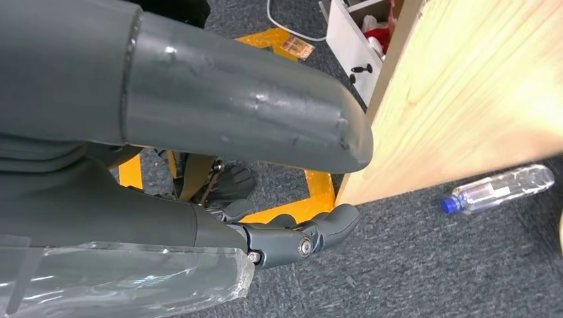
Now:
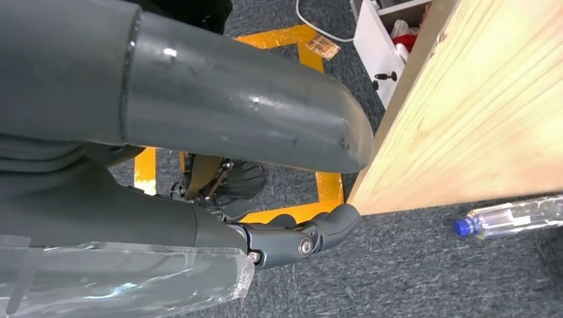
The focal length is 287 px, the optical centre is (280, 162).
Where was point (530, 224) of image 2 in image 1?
[509, 195]
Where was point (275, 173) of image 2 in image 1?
[264, 174]
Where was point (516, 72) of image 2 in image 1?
[490, 32]
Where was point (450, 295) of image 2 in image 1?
[446, 272]
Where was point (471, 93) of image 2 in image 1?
[453, 58]
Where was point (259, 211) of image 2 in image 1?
[252, 213]
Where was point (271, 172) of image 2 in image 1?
[260, 173]
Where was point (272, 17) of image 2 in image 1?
[245, 23]
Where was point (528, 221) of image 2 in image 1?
[508, 192]
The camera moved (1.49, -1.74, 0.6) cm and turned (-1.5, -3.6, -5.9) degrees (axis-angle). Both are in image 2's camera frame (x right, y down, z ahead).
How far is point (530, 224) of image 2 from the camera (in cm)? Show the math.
Match in image 1: (509, 195)
Lens distortion: small
Without the rotation = (509, 195) rotated by (1.5, 3.6, 5.9) degrees = (535, 214)
Parallax in y = 214 - 224 = -10 px
Pixels from centre = 214 - 162 = 52 px
Depth = (focal length * move down - pixels from centre * move ahead) / parallax = (287 * (-1.74) - 52 * 0.6) / (-10) = (-499.38 - 31.2) / (-10) = -530.58 / (-10) = 53.1 cm
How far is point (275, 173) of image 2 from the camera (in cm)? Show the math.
Match in image 1: (264, 174)
Lens distortion: small
Without the rotation = (264, 174) rotated by (1.5, 3.6, 5.9) degrees = (281, 166)
Parallax in y = 166 - 173 = -7 px, too small to triangulate
Depth ~ 66.0 cm
